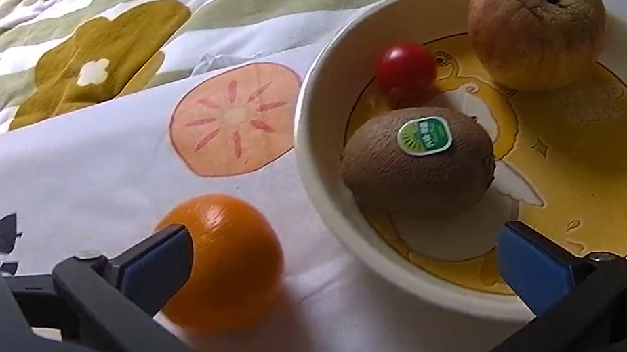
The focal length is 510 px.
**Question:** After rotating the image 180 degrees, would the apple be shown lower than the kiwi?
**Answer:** yes

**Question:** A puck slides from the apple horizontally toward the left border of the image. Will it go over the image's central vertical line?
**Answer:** yes

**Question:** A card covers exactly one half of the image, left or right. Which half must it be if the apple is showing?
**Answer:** left

